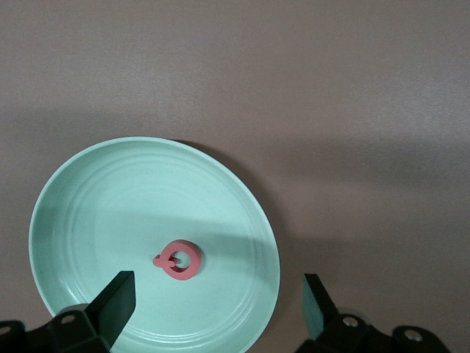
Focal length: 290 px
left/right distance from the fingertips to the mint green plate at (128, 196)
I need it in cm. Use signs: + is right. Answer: -7.9
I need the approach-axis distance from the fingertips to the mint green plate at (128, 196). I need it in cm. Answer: 7.3
